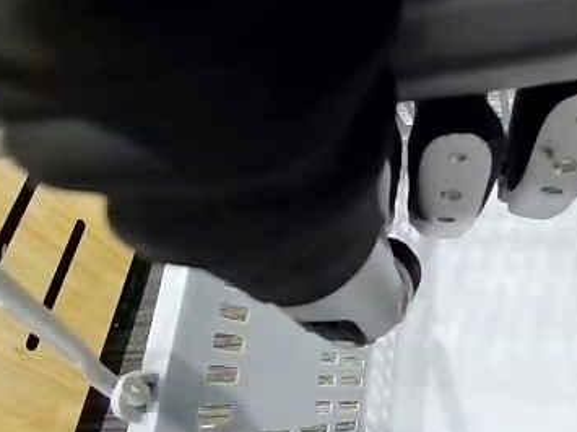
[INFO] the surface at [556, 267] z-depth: 0.297 m
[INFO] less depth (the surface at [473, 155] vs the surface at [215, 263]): The surface at [215, 263]
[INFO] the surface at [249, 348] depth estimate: 0.221 m
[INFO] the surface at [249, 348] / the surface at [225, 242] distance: 0.168 m
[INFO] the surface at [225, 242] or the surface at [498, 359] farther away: The surface at [498, 359]
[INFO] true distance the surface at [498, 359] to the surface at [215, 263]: 0.301 m
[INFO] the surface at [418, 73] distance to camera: 0.060 m
